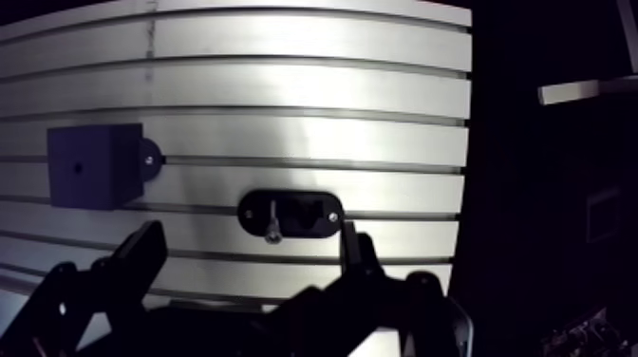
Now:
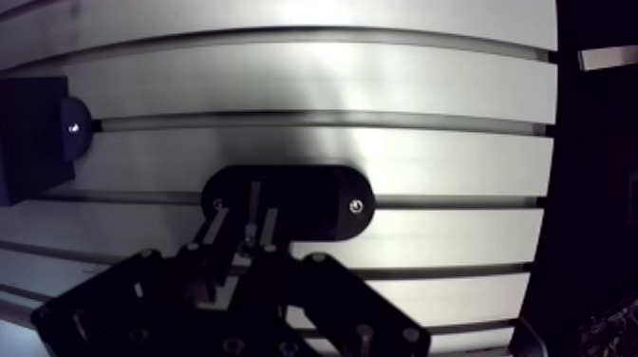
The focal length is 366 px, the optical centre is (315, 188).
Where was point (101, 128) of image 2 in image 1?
[165, 161]
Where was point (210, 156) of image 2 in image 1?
[243, 184]
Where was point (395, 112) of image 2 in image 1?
[358, 160]
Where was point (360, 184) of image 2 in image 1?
[335, 204]
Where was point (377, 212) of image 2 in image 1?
[345, 221]
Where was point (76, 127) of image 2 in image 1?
[151, 159]
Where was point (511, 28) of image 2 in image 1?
[436, 105]
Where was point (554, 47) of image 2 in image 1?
[467, 117]
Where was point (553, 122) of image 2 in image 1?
[464, 165]
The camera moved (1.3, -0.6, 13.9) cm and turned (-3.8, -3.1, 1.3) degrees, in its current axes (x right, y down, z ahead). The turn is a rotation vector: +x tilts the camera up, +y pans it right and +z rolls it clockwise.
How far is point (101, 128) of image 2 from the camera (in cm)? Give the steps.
Same point in image 1: (165, 161)
Lens distortion: too large to triangulate
Depth by eye ≈ 22.2 cm
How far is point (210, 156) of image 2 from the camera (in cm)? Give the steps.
Same point in image 1: (243, 184)
Lens distortion: small
Without the rotation = (243, 184) rotated by (3.8, 3.1, -1.3) degrees = (263, 161)
Shift in x = 263 - 210 = 53 px
Pixels from centre = 263 - 315 = -52 px
Depth = (focal length · move right - pixels from centre · move ahead) / shift = (366 · 1.3 - (-52) · 13.9) / 53 = (475.8 - (-722.8)) / 53 = 1198.6 / 53 = 22.6 cm
